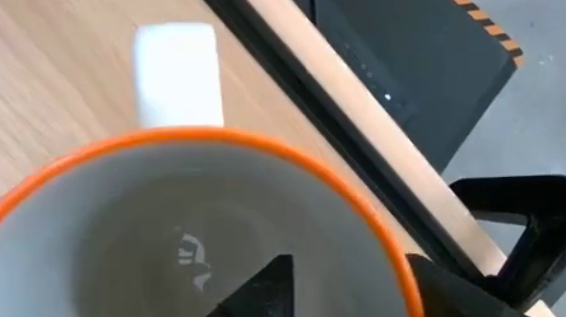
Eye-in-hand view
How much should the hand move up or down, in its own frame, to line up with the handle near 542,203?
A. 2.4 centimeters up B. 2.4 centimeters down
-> B
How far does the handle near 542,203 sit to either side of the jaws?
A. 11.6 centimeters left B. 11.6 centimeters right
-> B
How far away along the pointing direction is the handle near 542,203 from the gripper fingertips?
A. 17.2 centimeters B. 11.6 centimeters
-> B
